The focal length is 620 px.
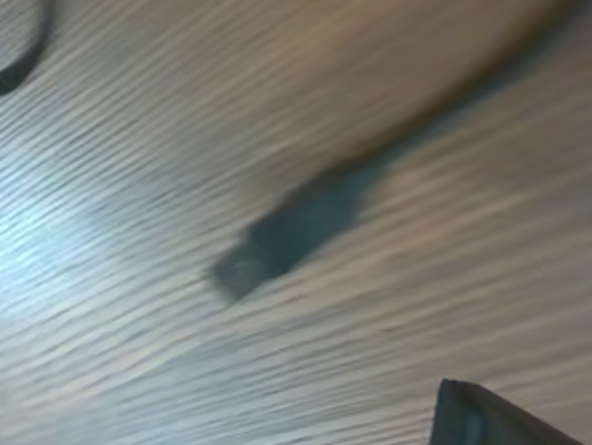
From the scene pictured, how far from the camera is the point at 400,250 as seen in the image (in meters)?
0.156

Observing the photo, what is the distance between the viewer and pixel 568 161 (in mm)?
144

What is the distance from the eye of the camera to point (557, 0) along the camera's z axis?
0.135m

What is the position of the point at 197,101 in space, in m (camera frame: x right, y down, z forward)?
(-0.025, -0.031, 0.153)

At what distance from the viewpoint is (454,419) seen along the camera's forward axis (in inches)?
3.87

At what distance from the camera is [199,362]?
0.578 ft

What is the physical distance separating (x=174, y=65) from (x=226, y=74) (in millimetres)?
14

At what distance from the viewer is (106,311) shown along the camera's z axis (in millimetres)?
177

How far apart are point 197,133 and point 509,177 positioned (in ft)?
0.240

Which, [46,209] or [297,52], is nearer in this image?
[297,52]

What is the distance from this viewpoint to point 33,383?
19.0 centimetres

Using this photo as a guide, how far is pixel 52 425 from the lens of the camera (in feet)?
0.636

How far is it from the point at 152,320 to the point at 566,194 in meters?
0.109

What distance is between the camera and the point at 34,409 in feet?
0.635

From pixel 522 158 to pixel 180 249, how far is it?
0.086 m

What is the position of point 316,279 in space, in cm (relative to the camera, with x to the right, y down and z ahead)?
(0.5, 1.4, 16.2)

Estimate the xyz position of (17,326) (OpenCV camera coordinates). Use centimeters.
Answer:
(-8.8, 3.4, 18.5)

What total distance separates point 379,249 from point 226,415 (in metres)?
0.067

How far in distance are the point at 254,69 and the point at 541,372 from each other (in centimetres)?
9.8

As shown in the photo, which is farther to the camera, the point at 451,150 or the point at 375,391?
the point at 375,391

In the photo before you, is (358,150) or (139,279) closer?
(358,150)
